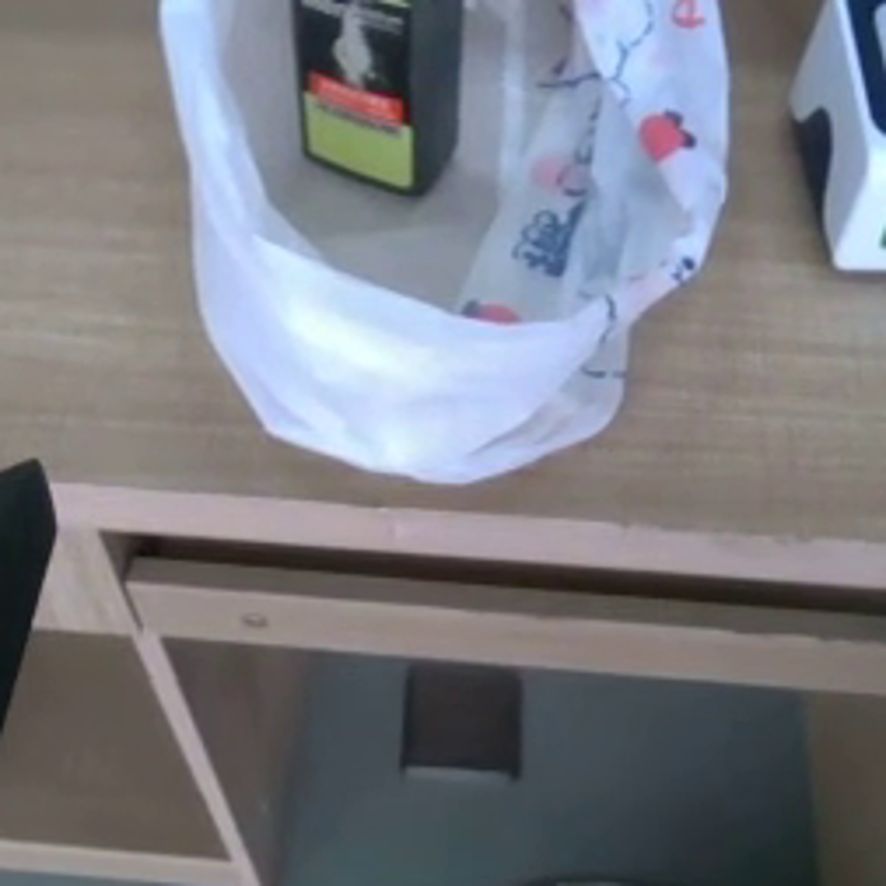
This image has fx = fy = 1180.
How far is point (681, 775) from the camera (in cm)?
109.2
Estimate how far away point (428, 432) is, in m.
0.37
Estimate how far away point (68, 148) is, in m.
0.51
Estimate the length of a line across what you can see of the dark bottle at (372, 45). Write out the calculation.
Real size ≈ 6.4 cm
Edges: (295, 45), (460, 45)
Apparent size = 460 − 295 = 165 px
